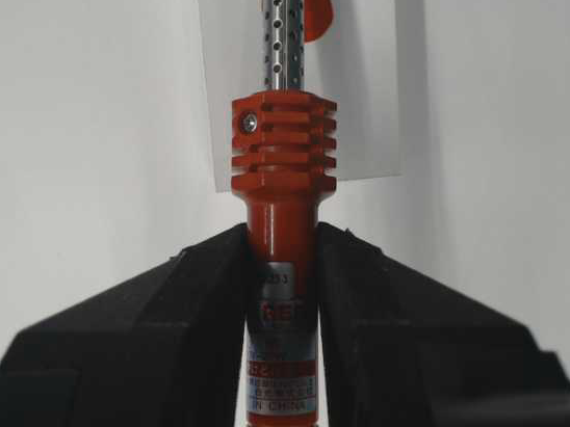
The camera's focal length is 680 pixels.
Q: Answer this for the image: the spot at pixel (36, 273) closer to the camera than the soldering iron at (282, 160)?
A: No
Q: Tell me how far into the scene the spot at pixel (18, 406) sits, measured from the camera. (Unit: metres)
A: 0.068 m
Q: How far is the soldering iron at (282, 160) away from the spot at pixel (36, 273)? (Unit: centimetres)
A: 10.6 cm
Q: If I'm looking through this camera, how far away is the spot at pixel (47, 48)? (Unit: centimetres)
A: 20.0 cm
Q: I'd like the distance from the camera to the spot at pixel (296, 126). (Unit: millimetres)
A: 149 mm
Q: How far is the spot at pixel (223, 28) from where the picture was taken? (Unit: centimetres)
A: 18.3 cm
